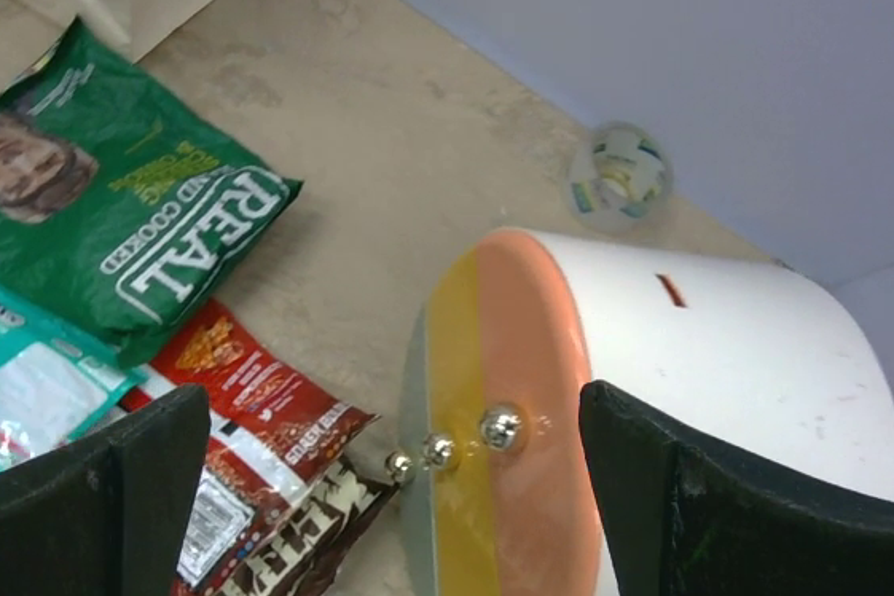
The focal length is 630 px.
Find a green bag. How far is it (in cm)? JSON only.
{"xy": [80, 187], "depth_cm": 44.7}
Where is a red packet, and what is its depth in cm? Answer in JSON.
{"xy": [279, 429], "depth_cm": 39.8}
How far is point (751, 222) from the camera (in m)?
0.637
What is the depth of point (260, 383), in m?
0.421
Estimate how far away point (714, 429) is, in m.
0.248
